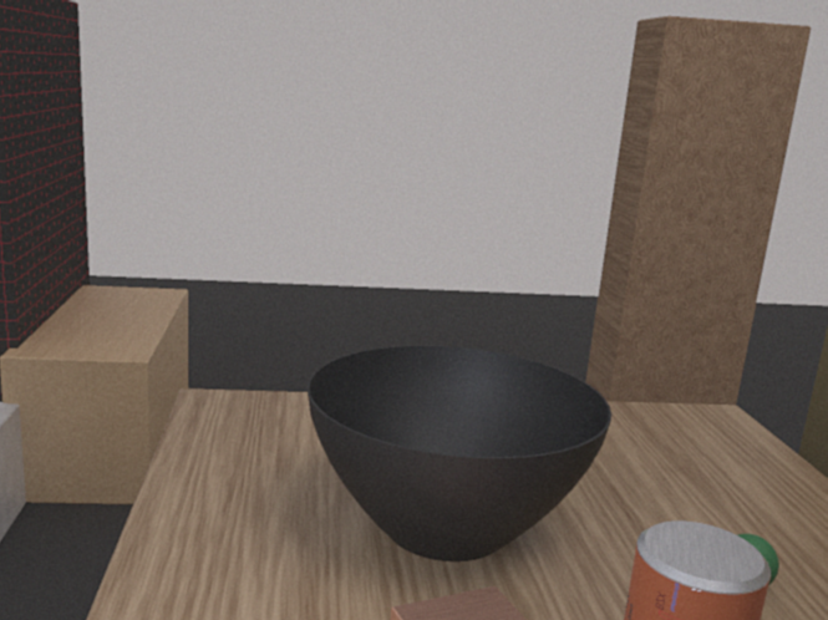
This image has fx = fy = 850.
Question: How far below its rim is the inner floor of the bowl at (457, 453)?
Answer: 11.8 centimetres

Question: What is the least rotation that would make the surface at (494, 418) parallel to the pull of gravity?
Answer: 30 degrees

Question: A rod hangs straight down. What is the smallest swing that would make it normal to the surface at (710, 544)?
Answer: 0 degrees

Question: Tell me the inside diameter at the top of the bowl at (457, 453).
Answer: 23.6 centimetres

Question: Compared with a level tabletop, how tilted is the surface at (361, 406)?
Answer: 65 degrees

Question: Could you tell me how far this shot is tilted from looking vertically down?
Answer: 75 degrees

